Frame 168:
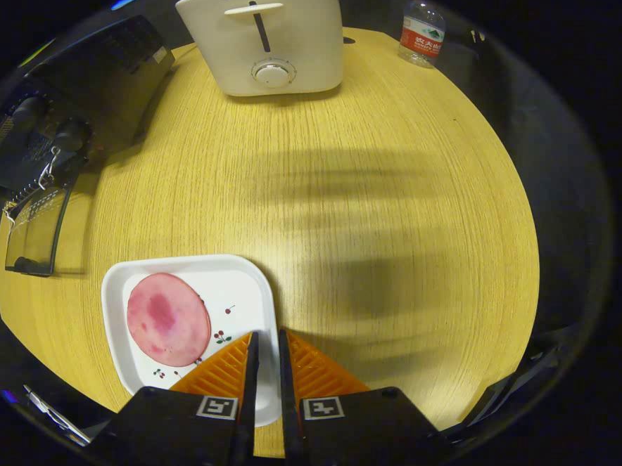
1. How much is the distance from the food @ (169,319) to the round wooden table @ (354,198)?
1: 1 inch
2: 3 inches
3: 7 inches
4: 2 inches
3
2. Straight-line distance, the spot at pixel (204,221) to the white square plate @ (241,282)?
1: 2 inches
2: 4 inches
1
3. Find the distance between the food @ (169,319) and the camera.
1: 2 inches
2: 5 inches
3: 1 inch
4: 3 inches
2
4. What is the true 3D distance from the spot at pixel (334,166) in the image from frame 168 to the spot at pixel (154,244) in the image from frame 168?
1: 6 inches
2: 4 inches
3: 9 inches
1
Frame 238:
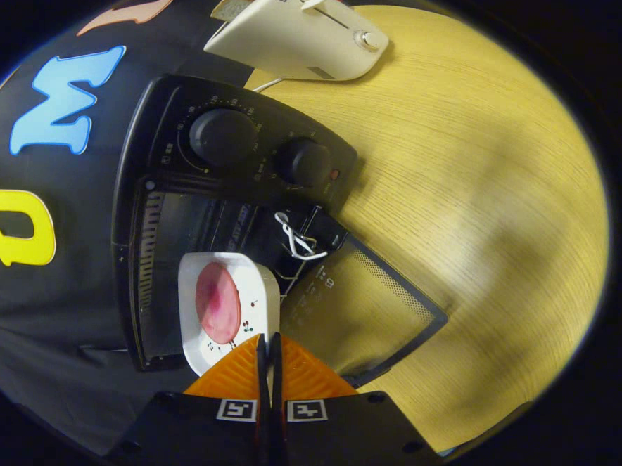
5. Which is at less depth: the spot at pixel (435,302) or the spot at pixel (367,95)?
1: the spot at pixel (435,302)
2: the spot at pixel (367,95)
1
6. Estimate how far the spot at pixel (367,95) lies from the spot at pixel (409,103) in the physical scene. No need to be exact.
2 inches.
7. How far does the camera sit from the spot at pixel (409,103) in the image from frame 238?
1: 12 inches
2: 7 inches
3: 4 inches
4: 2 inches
2
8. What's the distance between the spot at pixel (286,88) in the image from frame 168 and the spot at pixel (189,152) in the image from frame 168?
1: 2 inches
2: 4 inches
2
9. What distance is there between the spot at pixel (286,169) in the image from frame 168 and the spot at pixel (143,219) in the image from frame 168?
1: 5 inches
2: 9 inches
1
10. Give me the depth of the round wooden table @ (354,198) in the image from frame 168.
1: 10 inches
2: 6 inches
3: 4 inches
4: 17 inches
2
